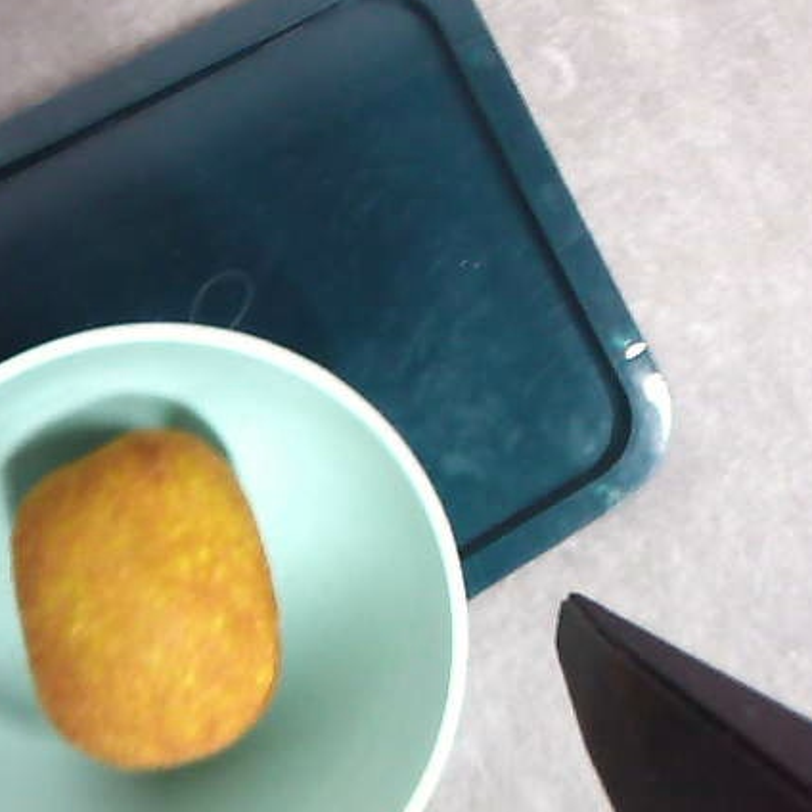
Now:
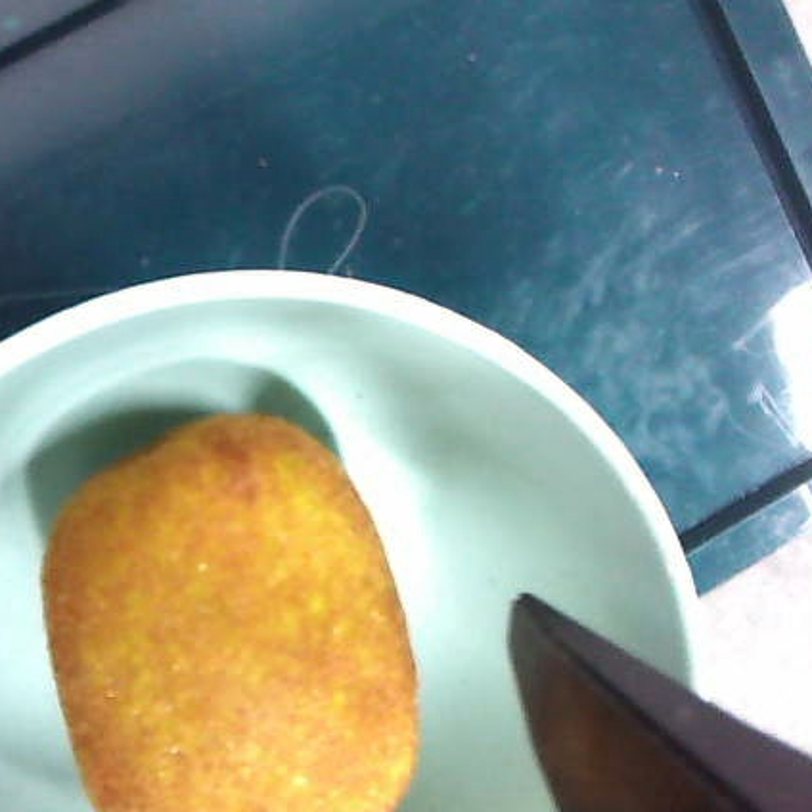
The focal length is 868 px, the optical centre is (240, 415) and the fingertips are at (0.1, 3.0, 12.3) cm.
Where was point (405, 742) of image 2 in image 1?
[267, 655]
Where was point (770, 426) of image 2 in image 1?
[553, 448]
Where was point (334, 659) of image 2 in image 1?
[215, 592]
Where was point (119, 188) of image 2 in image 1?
[72, 267]
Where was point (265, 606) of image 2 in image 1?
[167, 554]
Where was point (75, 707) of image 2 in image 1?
[33, 632]
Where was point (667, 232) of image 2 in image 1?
[472, 306]
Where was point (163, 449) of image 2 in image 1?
[100, 451]
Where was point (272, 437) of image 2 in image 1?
[177, 441]
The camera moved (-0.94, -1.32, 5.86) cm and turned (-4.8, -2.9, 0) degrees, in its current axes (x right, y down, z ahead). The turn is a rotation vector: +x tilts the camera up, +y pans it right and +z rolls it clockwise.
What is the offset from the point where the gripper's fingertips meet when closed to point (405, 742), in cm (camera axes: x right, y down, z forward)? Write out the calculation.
Match in image 1: (267, 655)
Lens distortion: small
With the camera's turn undone = (267, 655) rotated by (4.8, 2.9, 0) degrees = (310, 579)
Disparity in y = 579 - 742 = -163 px
Pixels from centre = 579 - 415 = 164 px
Depth = (focal length * move down - pixels from centre * move ahead) / disparity = (868 * (-1.32) - 164 * 5.86) / (-163) = (-1145.76 - 961.04) / (-163) = -2106.8 / (-163) = 12.9 cm
Right of the camera = (x - centre x) * depth / focal length = (405 - 240) * 12.9 / 868 = 2.5 cm
Down from the camera = (y - centre y) * depth / focal length = (742 - 415) * 12.9 / 868 = 4.9 cm
Offset = (right, down, depth) - fingertips = (2.5, 4.9, 12.9) - (0.1, 3.0, 12.3) = (2.4, 1.9, 0.6) cm
Would closing now pinch that exact spot? no
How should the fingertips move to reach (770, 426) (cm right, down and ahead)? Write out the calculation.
Match in image 1: (553, 448)
Lens distortion: small
With the camera's turn undone = (553, 448) rotated by (4.8, 2.9, 0) degrees = (604, 375)
Disparity in x = 604 - 770 = -166 px
Pixels from centre = 604 - 240 = 364 px
Depth = (focal length * move right - pixels from centre * move ahead) / disparity = (868 * (-0.94) - 364 * 5.86) / (-166) = (-815.92 - 2133.04) / (-166) = -2948.96 / (-166) = 17.8 cm
Right of the camera = (x - centre x) * depth / focal length = (770 - 240) * 17.8 / 868 = 10.9 cm
Down from the camera = (y - centre y) * depth / focal length = (426 - 415) * 17.8 / 868 = 0.2 cm
Offset = (right, down, depth) - fingertips = (10.9, 0.2, 17.8) - (0.1, 3.0, 12.3) = (10.8, -2.8, 5.5) cm
Would closing now pinch that exact spot? no
